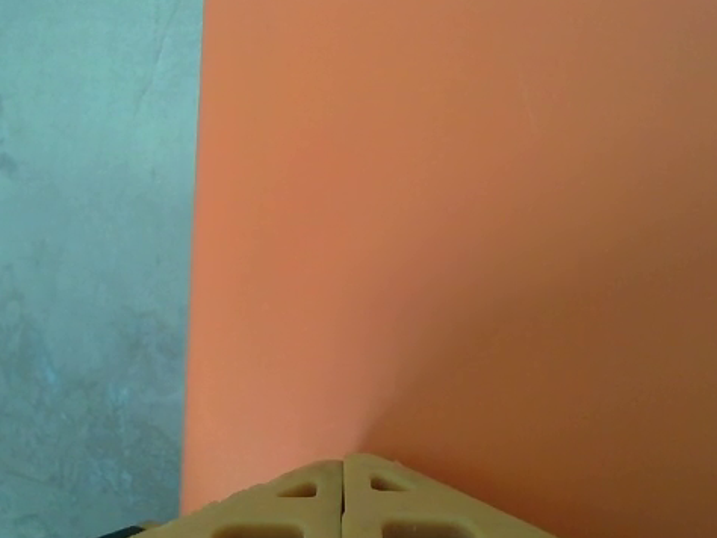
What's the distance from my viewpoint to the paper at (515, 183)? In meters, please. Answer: That's 0.079 meters.
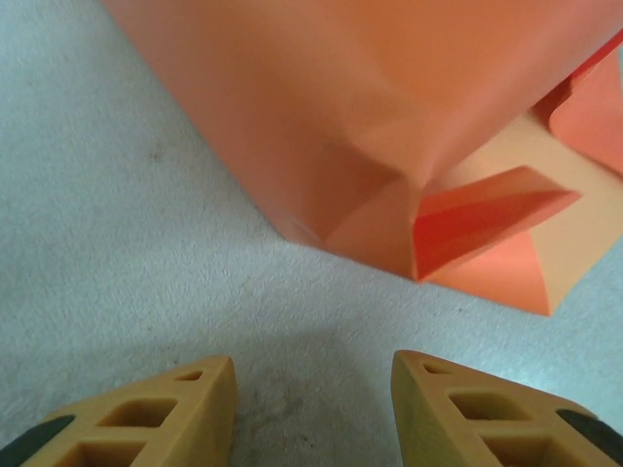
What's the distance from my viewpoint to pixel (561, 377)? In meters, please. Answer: That's 0.111 meters.
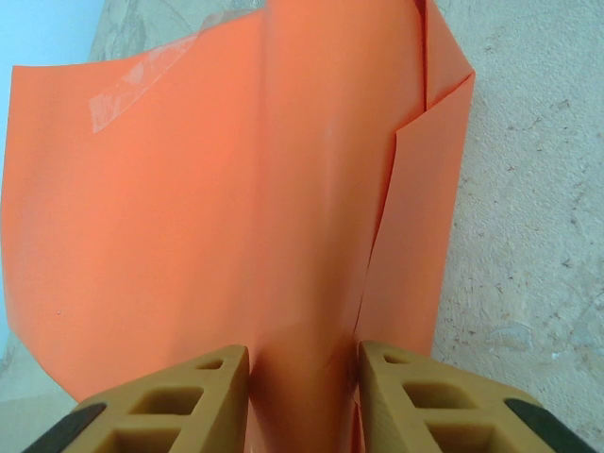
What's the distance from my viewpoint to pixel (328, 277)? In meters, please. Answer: That's 0.082 meters.
